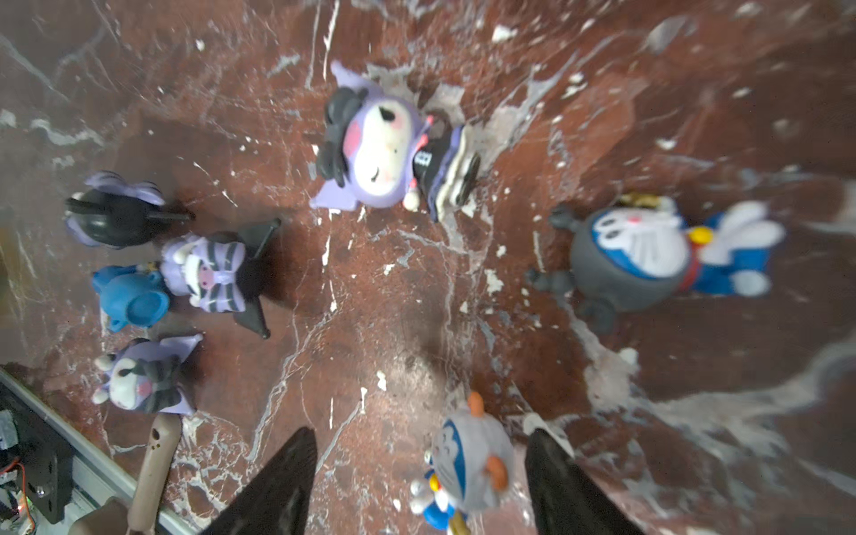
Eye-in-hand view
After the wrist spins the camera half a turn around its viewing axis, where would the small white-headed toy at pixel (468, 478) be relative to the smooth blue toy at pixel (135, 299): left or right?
left
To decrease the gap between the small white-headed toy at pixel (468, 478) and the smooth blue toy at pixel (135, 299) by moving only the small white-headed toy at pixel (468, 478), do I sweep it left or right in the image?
left
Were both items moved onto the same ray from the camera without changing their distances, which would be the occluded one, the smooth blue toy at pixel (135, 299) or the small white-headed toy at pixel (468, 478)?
the smooth blue toy
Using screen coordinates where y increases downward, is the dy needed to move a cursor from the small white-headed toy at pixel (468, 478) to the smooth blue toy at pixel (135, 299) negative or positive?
negative
